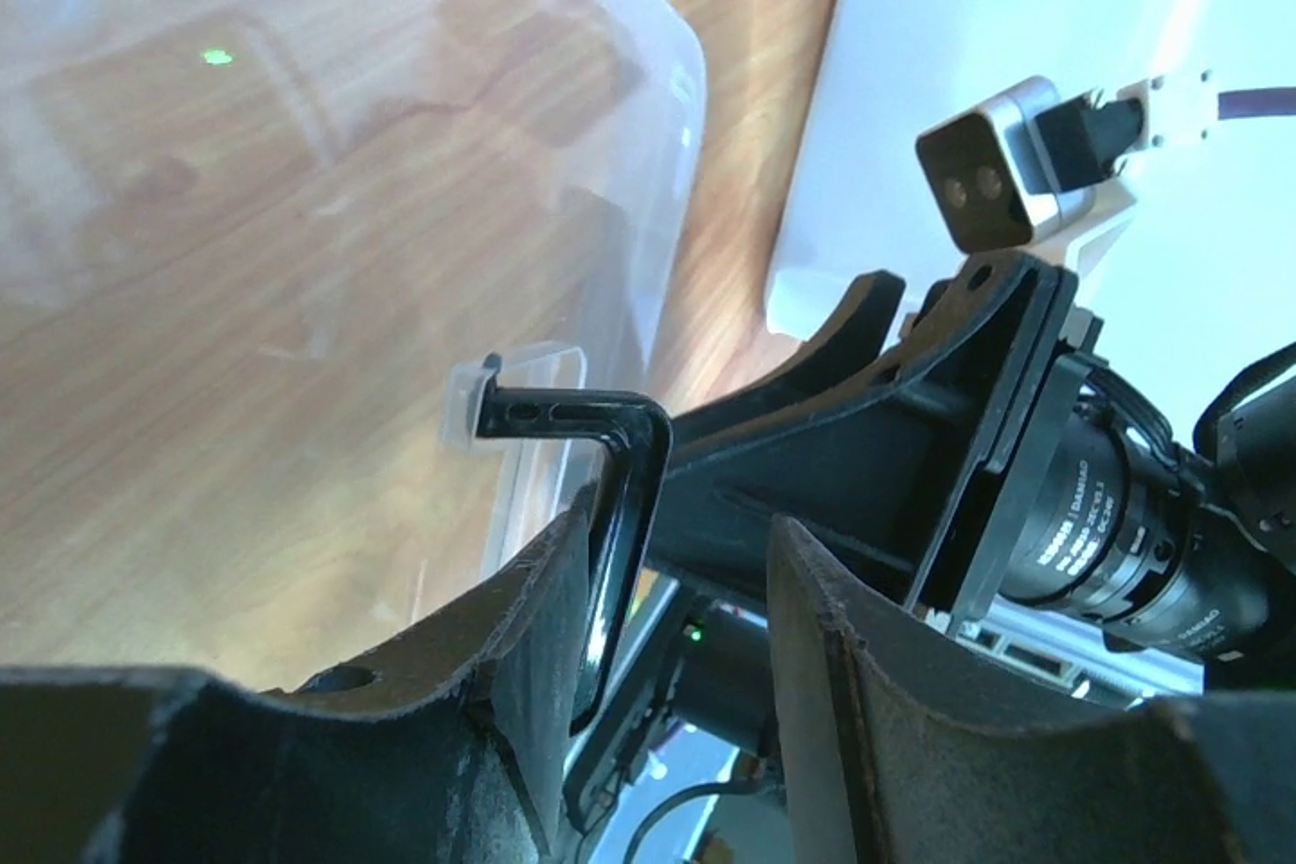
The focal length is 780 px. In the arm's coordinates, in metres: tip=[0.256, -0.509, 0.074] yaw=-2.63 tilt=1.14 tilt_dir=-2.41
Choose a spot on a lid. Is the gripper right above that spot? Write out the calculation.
Lid: pixel (261, 206)
Spot straight below the gripper: (427, 441)
Error right in the picture ≈ -0.021 m
Error up in the picture ≈ 0.062 m
Picture right, in the arm's axes = (cos(yaw), sin(yaw)) = (cos(-2.63), sin(-2.63)) = (-0.872, -0.490)
Picture up, in the arm's axes = (-sin(yaw), cos(yaw)) = (0.490, -0.872)
Move = error right × picture right + error up × picture up = -0.021 × (-0.872, -0.490) + 0.062 × (0.490, -0.872) = (0.049, -0.044) m
New position = tip + move = (0.256, -0.509) + (0.049, -0.044) = (0.305, -0.553) m
Distance to move = √(0.049² + (-0.044)²) = 0.066 m
Lined up (within 0.02 m)? 0.066 ≥ 0.02, so no
